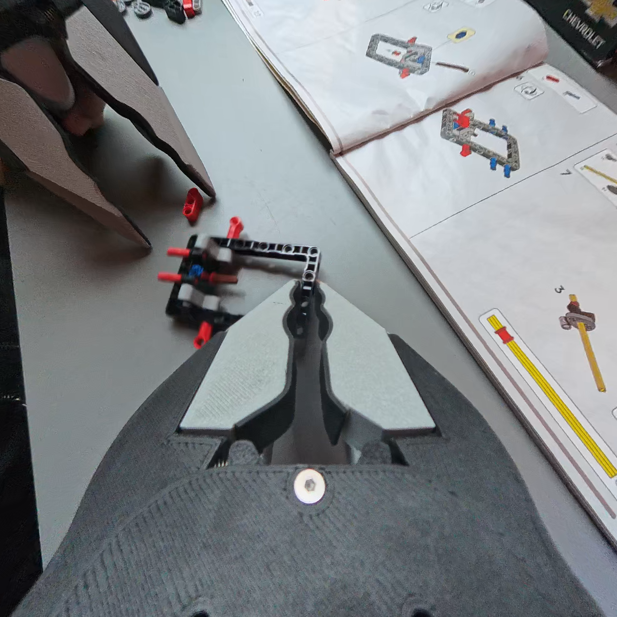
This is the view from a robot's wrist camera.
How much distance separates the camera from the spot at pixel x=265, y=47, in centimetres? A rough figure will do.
That's 23 cm.

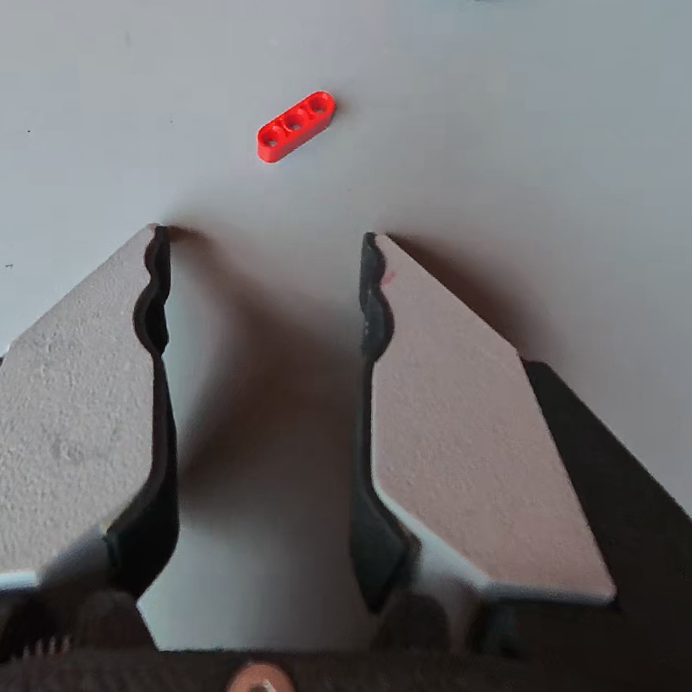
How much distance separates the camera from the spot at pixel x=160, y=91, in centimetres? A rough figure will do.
That's 15 cm.

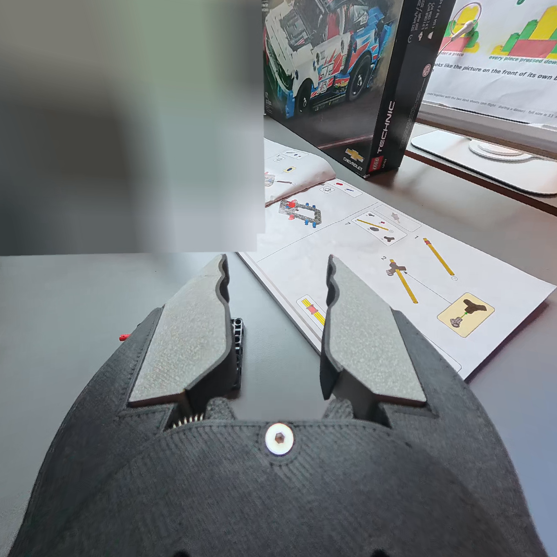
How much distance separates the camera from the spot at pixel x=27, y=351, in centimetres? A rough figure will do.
That's 20 cm.

